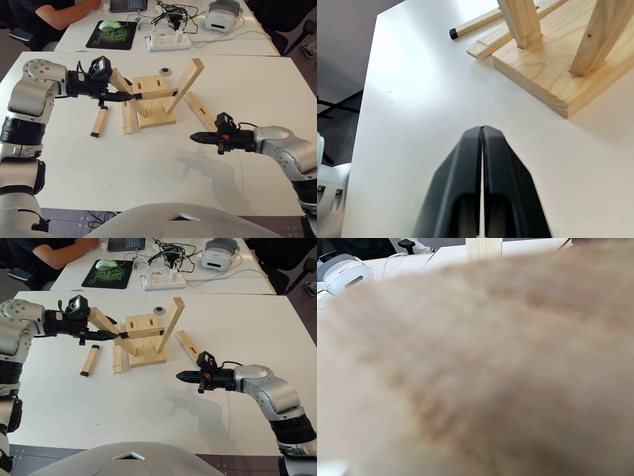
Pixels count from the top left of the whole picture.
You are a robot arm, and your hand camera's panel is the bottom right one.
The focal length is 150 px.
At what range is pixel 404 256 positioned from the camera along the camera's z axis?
2.237 feet
